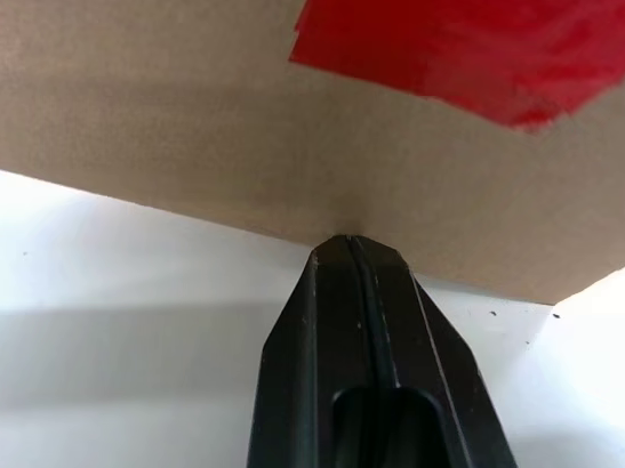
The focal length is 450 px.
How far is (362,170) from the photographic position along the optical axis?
78mm

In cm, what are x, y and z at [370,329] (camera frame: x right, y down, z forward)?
(0.8, 1.3, 6.4)

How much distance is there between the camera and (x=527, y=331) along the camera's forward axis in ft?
0.388

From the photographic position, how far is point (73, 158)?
0.255 ft

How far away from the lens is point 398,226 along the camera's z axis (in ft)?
0.297

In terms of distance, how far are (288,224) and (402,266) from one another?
0.028 m

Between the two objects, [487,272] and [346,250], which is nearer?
[346,250]

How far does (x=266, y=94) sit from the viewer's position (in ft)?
0.220

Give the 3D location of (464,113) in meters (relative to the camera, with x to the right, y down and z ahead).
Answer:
(0.023, -0.018, 0.068)

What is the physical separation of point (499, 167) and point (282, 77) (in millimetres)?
40

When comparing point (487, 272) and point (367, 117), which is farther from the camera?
point (487, 272)

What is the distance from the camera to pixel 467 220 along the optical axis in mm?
89

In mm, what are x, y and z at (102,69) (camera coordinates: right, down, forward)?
(-31, -24, 65)

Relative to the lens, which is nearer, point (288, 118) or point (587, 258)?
point (288, 118)

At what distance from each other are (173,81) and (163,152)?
1.4cm

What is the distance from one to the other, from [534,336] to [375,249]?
0.071 metres

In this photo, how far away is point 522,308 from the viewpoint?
122 millimetres

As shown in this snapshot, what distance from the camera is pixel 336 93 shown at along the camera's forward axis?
66mm

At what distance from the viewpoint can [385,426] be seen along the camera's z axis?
60 mm

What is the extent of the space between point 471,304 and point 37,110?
0.346 feet
